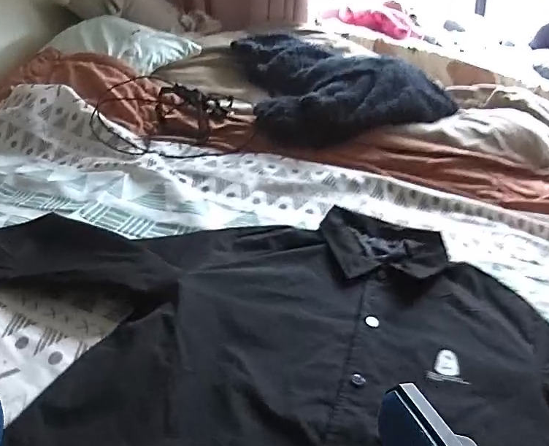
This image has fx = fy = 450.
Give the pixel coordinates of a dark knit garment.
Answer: [344, 93]
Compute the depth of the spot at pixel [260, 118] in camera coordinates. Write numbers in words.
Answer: ninety-four centimetres
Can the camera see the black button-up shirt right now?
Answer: yes
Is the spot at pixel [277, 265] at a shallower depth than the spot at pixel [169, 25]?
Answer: yes
